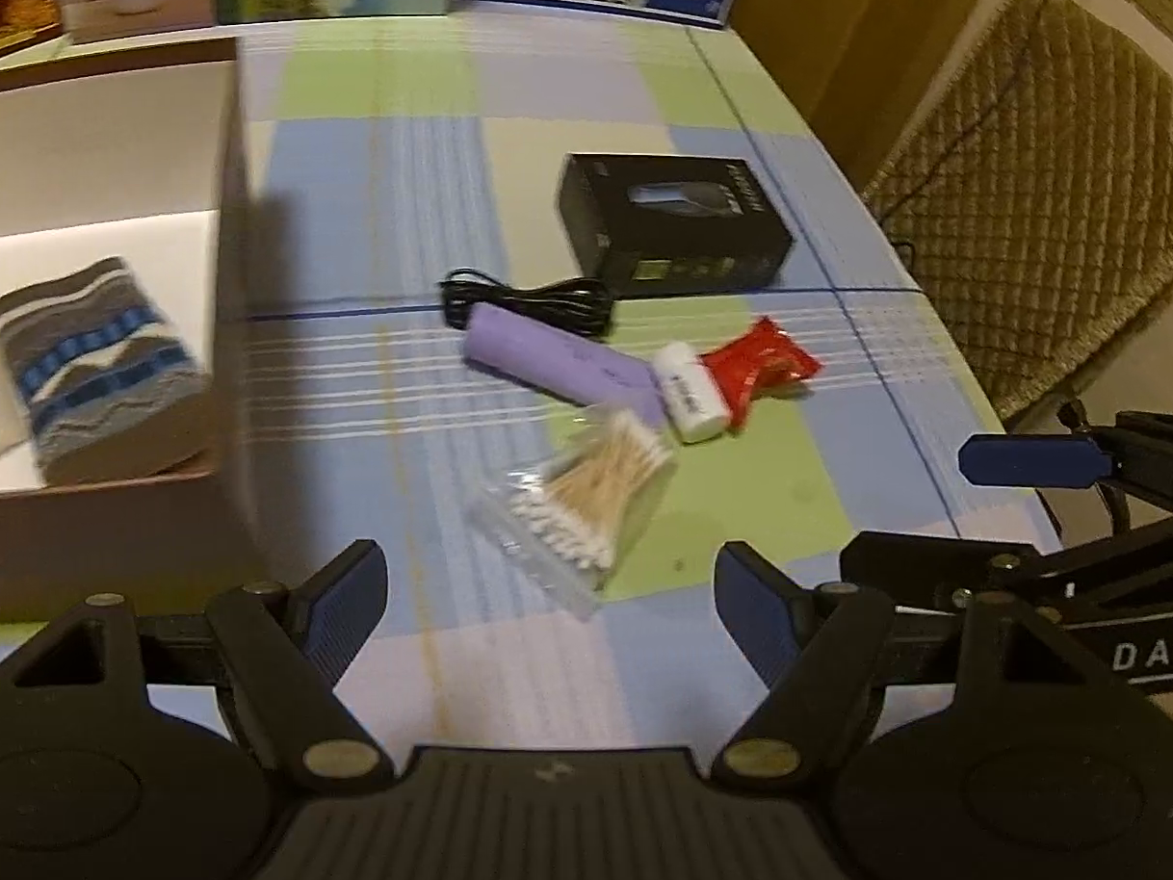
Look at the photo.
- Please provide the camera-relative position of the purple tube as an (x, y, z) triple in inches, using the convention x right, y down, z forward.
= (0.5, -0.2, 14.0)
